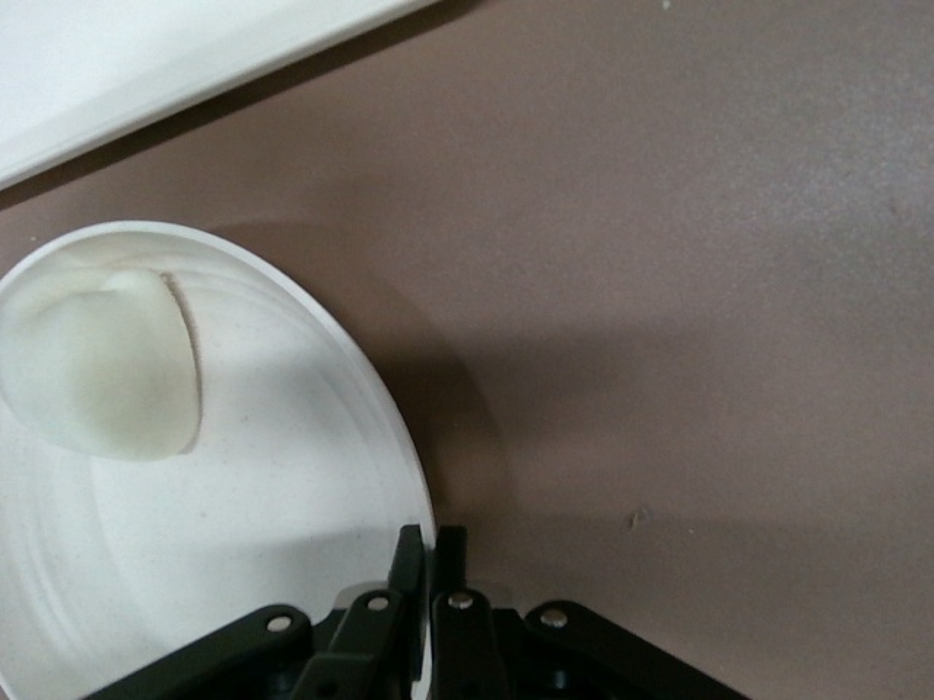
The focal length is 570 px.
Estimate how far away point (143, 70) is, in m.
0.180
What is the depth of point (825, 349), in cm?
13.6
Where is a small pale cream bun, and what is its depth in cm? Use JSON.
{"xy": [102, 365], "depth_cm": 18.2}
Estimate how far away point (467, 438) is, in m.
0.167
